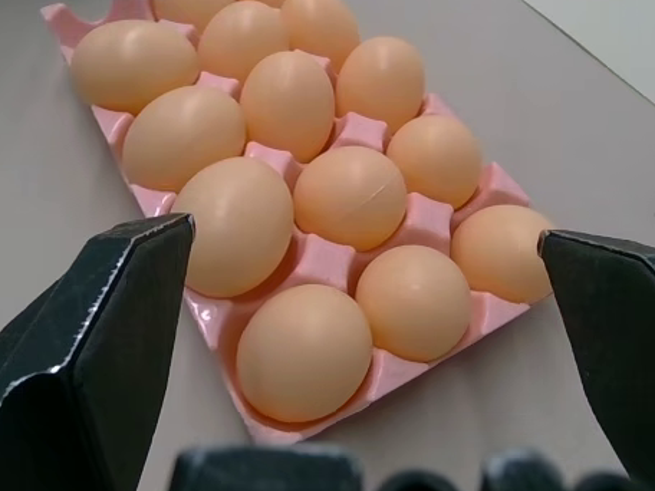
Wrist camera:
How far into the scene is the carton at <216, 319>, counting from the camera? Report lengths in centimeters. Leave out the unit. 18.4
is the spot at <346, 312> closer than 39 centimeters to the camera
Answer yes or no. Yes
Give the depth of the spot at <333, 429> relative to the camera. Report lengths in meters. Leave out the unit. 0.191
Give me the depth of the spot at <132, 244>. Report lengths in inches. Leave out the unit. 2.9
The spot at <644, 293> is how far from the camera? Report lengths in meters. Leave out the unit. 0.073
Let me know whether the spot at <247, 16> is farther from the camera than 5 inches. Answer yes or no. Yes
